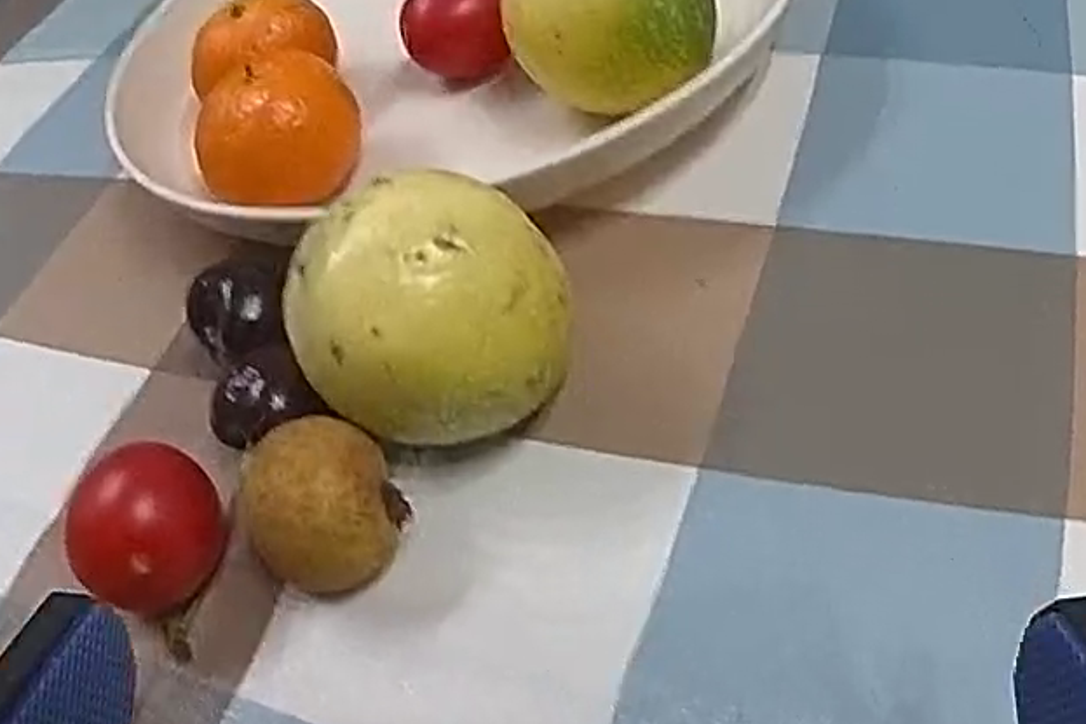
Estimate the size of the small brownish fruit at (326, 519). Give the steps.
True span ≈ 3.0 cm
Edges: (283, 427), (358, 588)
Apparent span = √((358 − 283)² + (588 − 427)²) = 178 px
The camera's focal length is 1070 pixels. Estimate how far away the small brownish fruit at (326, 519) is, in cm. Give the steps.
Distance from the camera = focal length × true span / apparent span = 1070 × 3.0 / 178 = 18.0 cm
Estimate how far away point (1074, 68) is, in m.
0.246
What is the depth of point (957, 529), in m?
0.168
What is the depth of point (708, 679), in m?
0.159
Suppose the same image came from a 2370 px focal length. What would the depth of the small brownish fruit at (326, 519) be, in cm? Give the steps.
Distance from the camera = focal length × true span / apparent span = 2370 × 3.0 / 178 = 39.9 cm
